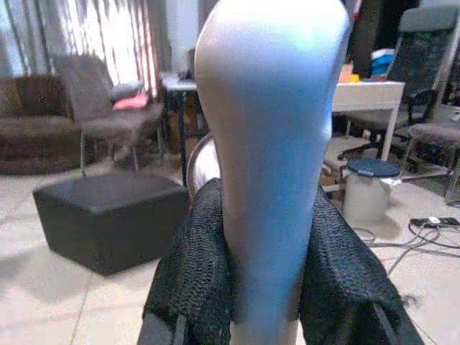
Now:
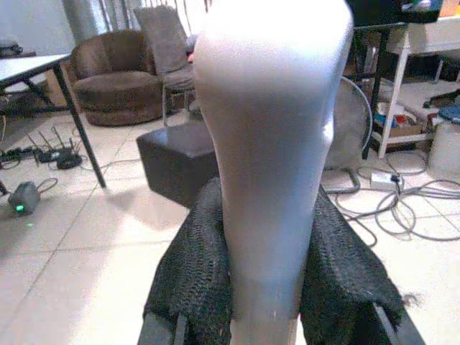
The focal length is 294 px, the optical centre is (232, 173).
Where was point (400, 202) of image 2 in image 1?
hidden
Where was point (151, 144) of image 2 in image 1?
[49, 199]
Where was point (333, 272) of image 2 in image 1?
on the gripper
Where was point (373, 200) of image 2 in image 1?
hidden
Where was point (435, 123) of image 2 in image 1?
[344, 175]
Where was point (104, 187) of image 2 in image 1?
out of view
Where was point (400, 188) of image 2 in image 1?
hidden
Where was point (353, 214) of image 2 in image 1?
hidden
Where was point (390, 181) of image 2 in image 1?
hidden
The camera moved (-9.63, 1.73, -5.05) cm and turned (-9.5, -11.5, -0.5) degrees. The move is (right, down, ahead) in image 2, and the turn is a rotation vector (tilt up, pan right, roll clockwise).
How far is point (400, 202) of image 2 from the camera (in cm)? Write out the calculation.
In image 1: hidden, so can't triangulate
Estimated depth: about 120.1 cm
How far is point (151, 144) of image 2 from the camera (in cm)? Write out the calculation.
In image 1: (49, 199)
Lens distortion: small
Corrected for the turn = (49, 199) rotated by (9.5, 11.5, 0.5) degrees = (123, 149)
Disparity in x = 123 - 151 = -28 px
Pixels from centre = 123 - 232 = -109 px
Depth = (focal length * move right - pixels from centre * move ahead) / disparity = (294 * (-9.63) - (-109) * (-5.05)) / (-28) = (-2831.22 - 550.45) / (-28) = -3381.67 / (-28) = 120.8 cm
